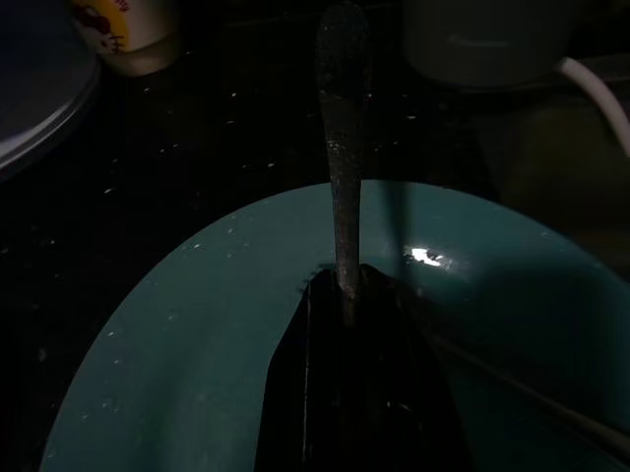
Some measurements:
- Give me the range from the camera to the teal plate located at <197, 333>.
- Approx. 0.155 m.
- distance camera the dark utensil located at <340, 156>
- Approx. 0.082 m.
- What's the z-distance of point <543, 65> from the camera?
- Approx. 0.236 m.
